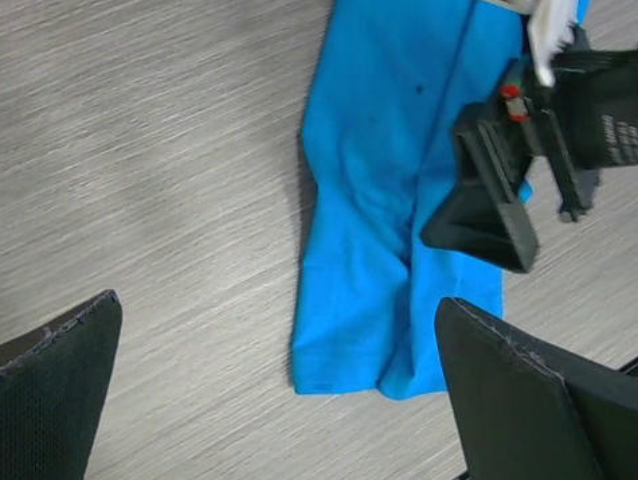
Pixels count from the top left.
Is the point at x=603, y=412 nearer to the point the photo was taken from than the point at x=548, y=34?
Yes

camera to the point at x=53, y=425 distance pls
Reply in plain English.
The distance between the camera and the point at x=53, y=425 comes out to 0.102 m.

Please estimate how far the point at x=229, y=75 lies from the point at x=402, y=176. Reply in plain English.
The point at x=229, y=75 and the point at x=402, y=176 sit about 0.140 m from each other.

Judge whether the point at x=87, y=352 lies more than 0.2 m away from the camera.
No

